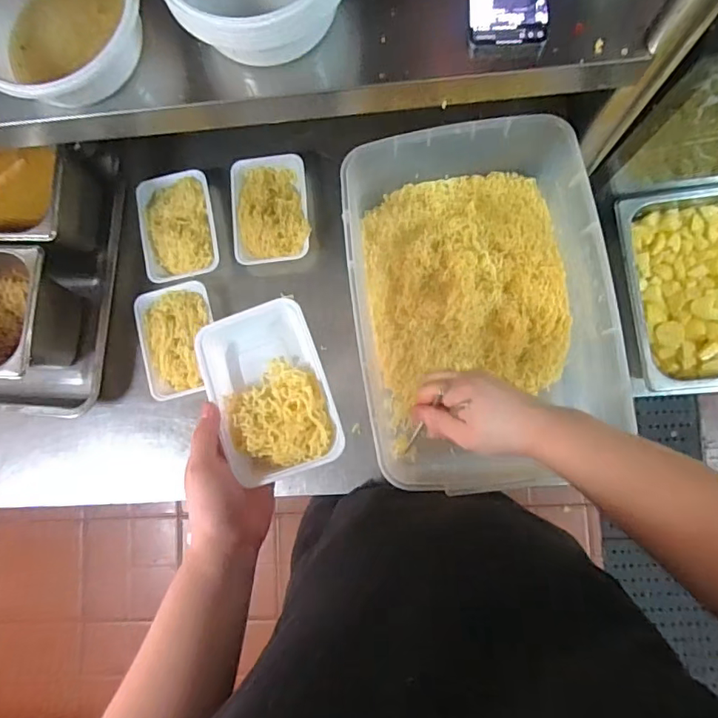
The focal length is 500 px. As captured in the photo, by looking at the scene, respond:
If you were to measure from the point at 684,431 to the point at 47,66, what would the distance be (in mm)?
1659

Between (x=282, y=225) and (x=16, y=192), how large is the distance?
1.278 feet

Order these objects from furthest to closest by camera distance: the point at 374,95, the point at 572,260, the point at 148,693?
1. the point at 374,95
2. the point at 572,260
3. the point at 148,693

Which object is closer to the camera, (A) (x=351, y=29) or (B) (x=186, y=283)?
(A) (x=351, y=29)

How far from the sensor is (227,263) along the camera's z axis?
2.597 feet

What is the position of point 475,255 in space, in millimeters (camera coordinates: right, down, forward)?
(159, -142, 681)

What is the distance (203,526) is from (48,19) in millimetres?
515

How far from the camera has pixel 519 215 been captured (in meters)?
0.69

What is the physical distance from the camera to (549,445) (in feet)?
1.55

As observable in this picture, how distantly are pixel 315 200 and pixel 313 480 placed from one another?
42.9 centimetres

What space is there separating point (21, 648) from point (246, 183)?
221.1 centimetres

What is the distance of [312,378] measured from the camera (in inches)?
19.03

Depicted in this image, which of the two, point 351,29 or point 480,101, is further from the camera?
point 480,101

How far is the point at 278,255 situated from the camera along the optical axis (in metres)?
0.75

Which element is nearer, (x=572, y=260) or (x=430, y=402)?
(x=430, y=402)

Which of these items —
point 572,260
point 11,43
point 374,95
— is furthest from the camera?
point 374,95

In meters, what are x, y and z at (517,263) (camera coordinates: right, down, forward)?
(0.214, -0.130, 0.678)

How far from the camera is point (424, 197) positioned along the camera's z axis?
0.72 metres

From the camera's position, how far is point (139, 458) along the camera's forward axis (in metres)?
0.77

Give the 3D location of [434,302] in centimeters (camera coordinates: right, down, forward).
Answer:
(10.5, -7.9, 69.2)

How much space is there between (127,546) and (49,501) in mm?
846

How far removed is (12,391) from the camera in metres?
0.82

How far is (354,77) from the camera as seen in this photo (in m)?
0.57
